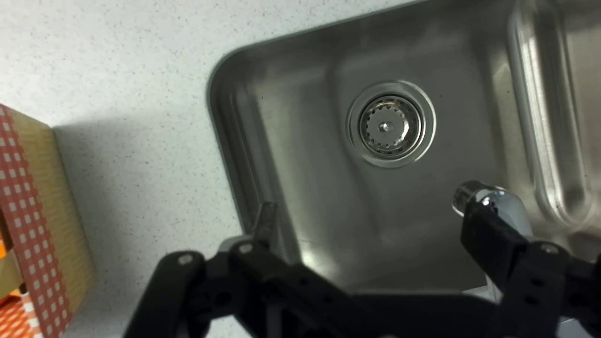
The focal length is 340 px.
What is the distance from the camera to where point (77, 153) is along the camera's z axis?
307mm

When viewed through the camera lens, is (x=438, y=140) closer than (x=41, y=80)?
No

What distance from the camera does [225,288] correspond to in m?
0.113

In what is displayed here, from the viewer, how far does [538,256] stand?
0.110 m

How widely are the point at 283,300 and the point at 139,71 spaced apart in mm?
277

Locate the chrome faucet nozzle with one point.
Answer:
(509, 209)

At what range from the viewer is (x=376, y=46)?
0.431 metres

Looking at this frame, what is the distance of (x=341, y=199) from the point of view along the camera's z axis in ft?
1.545

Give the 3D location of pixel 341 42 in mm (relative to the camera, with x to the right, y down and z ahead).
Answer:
(48, -157, 423)

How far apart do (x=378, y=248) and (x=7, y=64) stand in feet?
1.475

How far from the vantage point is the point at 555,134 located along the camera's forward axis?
0.424 metres

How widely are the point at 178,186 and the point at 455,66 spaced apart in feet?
1.204

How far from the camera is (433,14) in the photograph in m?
0.404

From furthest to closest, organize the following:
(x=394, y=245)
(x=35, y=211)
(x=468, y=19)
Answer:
(x=394, y=245) > (x=468, y=19) > (x=35, y=211)

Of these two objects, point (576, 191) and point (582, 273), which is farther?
point (576, 191)

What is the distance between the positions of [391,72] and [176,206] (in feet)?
1.020

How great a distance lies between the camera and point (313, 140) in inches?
18.01

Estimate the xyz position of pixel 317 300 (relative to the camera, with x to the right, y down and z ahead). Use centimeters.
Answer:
(0.4, 3.2, 8.4)
